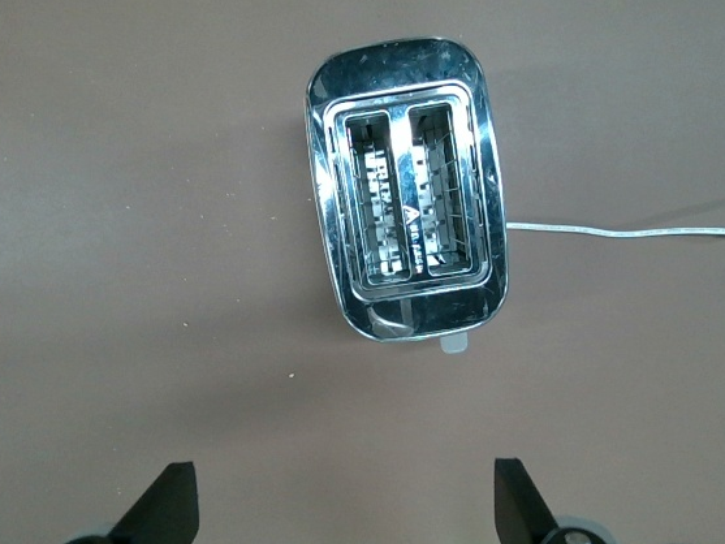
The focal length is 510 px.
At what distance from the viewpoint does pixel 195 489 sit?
161 millimetres

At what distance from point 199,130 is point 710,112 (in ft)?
1.927

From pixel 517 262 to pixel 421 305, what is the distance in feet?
0.717

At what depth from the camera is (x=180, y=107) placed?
0.589m

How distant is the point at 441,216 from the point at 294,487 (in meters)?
0.410

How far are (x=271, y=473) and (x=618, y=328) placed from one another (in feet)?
1.554

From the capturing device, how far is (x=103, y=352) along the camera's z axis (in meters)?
0.631

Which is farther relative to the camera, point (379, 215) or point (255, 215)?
point (255, 215)

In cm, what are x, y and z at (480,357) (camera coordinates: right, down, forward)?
(14.6, 10.5, 61.4)

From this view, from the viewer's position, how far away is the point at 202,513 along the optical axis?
0.656 m

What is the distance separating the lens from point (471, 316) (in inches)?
16.87

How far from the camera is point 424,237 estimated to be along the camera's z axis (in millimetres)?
451

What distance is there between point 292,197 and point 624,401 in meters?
0.481

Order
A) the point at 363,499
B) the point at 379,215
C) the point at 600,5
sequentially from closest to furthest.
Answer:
the point at 379,215
the point at 600,5
the point at 363,499

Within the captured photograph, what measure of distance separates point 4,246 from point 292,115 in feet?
1.255

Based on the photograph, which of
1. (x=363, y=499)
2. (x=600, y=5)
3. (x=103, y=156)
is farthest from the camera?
(x=363, y=499)

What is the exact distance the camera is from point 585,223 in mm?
587

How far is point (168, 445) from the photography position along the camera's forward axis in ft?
2.117

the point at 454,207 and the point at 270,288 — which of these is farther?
the point at 270,288

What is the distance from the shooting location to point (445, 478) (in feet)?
2.091

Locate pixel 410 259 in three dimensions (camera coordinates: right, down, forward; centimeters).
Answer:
(4.1, -1.0, 42.5)

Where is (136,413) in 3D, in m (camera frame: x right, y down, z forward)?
(-0.287, 0.179, 0.641)
